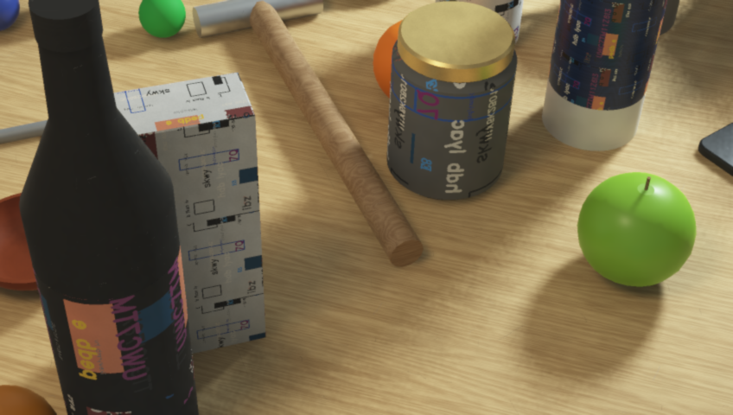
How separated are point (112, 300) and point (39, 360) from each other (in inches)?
7.40

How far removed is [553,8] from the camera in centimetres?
107.0

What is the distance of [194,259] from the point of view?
709mm

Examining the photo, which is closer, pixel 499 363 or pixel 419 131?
pixel 499 363

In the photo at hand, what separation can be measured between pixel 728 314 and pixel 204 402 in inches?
13.90

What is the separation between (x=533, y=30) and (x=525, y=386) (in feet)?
1.31

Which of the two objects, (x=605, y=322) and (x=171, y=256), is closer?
(x=171, y=256)

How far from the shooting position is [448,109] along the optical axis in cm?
81.4

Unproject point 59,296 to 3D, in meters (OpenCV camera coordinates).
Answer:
(-0.154, 0.045, 0.599)

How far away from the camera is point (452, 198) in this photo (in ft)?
2.85

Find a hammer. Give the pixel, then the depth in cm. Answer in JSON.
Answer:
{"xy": [317, 111], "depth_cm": 91.3}

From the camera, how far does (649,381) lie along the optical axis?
75.8 cm

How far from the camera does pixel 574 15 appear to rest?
2.819 feet

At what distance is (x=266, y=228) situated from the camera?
2.793 ft

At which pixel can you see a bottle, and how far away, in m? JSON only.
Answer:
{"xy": [103, 234], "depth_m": 0.569}

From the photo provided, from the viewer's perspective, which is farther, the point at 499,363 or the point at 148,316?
the point at 499,363

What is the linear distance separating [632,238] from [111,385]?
344mm

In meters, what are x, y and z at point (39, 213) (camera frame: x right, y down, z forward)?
(-0.157, 0.003, 0.572)

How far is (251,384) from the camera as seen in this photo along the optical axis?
2.454 feet
